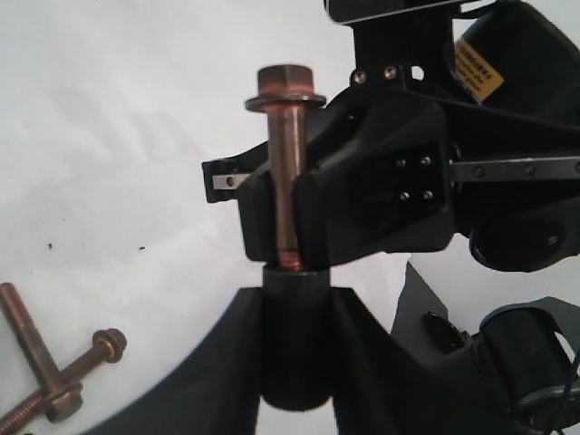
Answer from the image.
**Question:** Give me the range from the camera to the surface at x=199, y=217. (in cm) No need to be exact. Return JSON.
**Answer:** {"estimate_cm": 38}

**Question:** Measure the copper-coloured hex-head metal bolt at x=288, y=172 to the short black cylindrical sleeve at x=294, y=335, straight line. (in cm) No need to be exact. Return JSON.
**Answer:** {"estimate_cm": 4}

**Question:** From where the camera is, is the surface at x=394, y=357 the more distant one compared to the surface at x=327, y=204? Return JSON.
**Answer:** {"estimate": false}

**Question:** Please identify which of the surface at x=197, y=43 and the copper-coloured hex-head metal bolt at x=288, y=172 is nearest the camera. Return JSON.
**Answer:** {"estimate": "copper-coloured hex-head metal bolt at x=288, y=172"}

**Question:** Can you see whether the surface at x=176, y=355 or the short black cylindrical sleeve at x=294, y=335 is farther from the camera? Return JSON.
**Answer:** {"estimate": "surface at x=176, y=355"}

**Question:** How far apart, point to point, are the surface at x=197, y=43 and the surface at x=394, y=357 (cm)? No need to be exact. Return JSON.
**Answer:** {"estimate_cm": 57}

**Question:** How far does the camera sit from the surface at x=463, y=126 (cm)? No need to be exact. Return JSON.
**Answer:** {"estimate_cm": 14}

